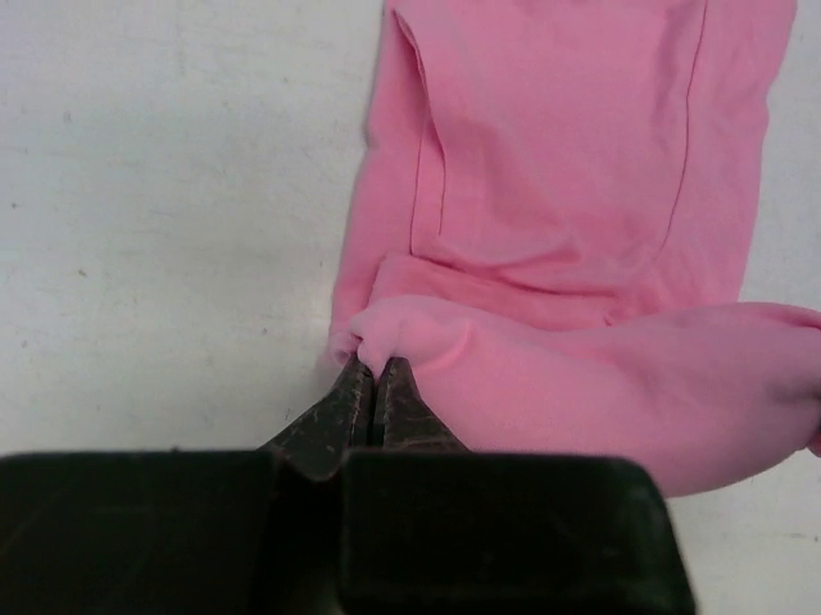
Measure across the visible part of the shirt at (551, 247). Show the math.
True span ≈ 23.6 cm
Edge pixels: (343, 247), (748, 247)
Span in pixels = 748 − 343 = 405 px
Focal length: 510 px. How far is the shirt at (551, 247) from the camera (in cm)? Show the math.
Distance = focal length × true span ÷ span in pixels = 510 × 23.6 ÷ 405 = 29.7 cm
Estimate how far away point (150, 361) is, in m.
0.252
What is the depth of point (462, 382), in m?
0.155
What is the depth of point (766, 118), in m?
0.310
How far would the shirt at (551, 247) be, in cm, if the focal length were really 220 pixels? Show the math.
Distance = focal length × true span ÷ span in pixels = 220 × 23.6 ÷ 405 = 12.8 cm
